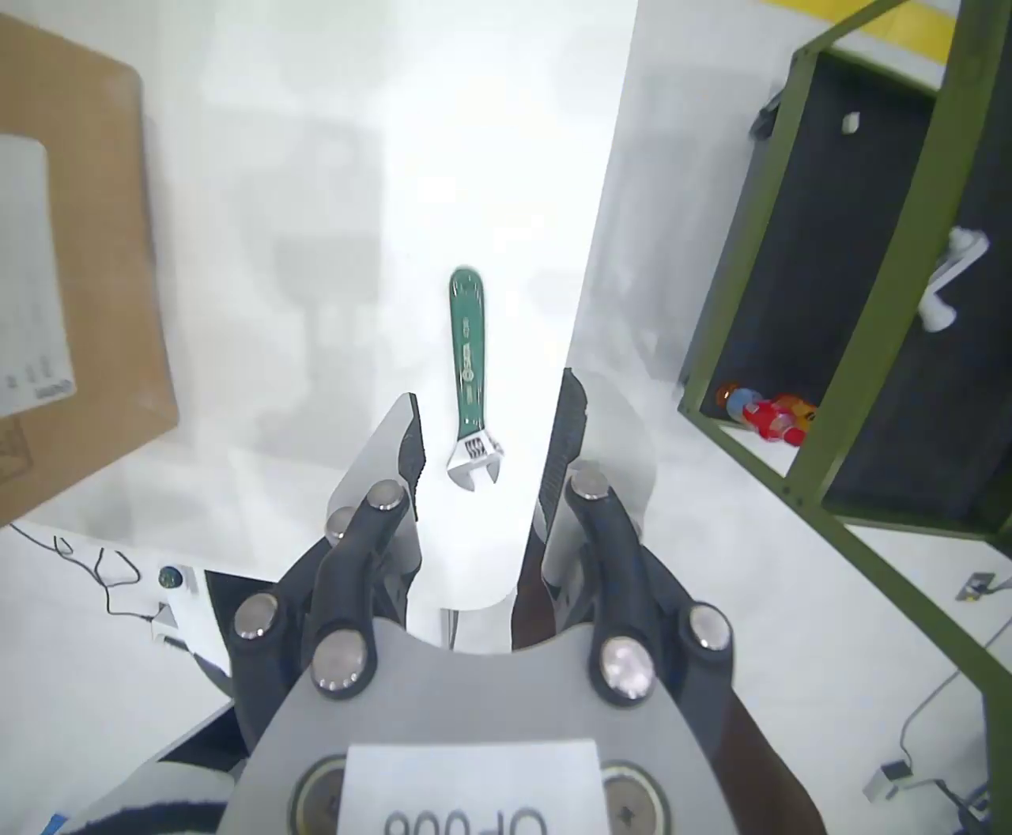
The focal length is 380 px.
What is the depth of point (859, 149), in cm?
61.0
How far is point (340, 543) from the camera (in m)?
0.078
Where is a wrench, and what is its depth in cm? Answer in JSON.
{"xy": [470, 372], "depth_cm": 25.0}
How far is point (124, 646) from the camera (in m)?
1.283
